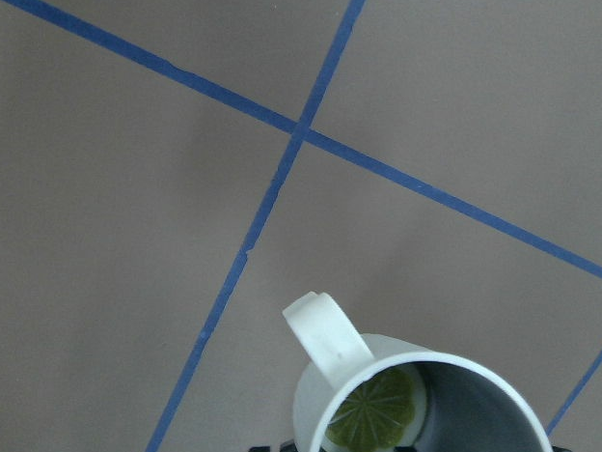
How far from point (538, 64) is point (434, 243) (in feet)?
0.531

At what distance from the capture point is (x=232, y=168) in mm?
333

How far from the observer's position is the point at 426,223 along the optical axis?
377mm

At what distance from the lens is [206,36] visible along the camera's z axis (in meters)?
0.302

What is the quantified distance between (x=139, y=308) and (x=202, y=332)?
54mm

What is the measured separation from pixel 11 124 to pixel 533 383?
0.513m

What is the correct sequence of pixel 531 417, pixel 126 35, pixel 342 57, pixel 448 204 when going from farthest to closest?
pixel 448 204
pixel 342 57
pixel 126 35
pixel 531 417

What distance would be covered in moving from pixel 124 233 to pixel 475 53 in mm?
294

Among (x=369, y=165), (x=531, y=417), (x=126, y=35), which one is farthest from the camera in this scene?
(x=369, y=165)

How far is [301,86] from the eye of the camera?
0.323m

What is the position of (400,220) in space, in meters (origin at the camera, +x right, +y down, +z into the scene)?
(0.083, -0.004, 0.371)

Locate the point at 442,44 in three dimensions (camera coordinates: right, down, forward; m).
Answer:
(0.104, -0.134, 0.332)

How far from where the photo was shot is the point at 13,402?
14.19 inches

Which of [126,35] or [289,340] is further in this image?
[289,340]

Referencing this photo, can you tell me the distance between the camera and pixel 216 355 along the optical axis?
1.248ft

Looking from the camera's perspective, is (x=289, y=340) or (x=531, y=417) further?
(x=289, y=340)

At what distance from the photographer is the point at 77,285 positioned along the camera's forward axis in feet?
1.114

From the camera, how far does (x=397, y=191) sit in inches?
14.28

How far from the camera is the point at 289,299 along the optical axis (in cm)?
37.6

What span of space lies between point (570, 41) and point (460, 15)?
0.096 metres

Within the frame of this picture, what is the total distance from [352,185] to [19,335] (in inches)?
11.11

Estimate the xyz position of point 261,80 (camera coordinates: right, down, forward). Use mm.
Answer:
(-28, -102, 317)
